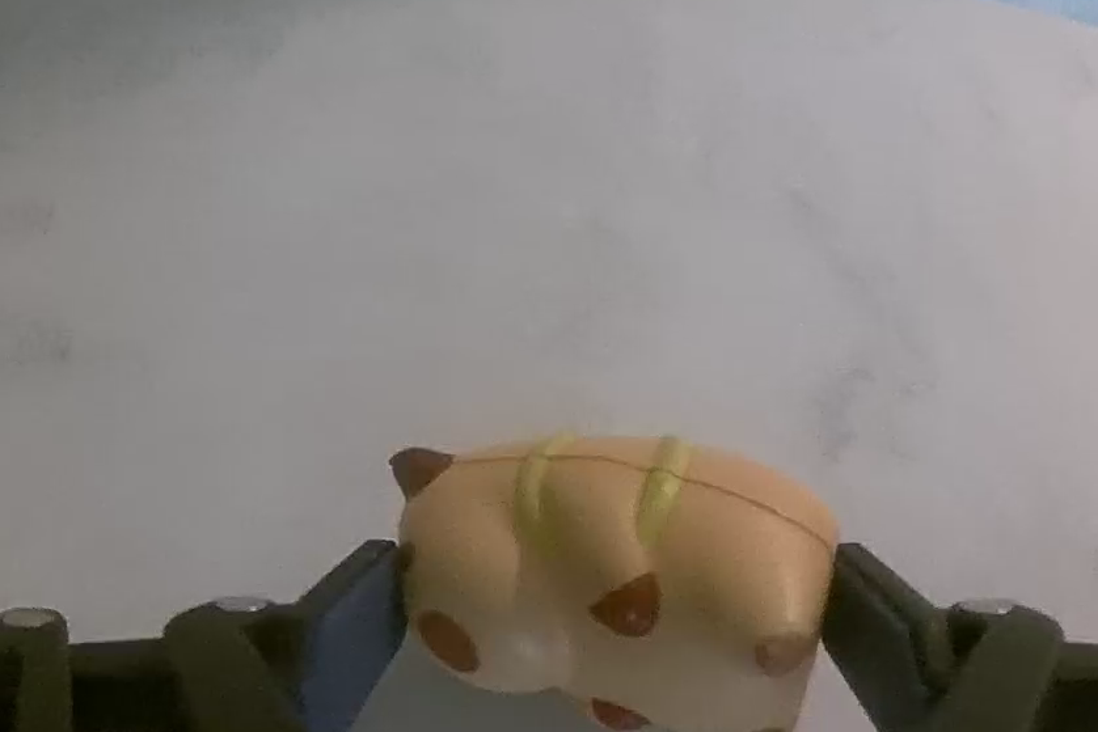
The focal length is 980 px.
Give me the longest visible dimension of the toy at column 657, row 582. Report lengths in cm. Roughly is fine. Digits only.
Answer: 5
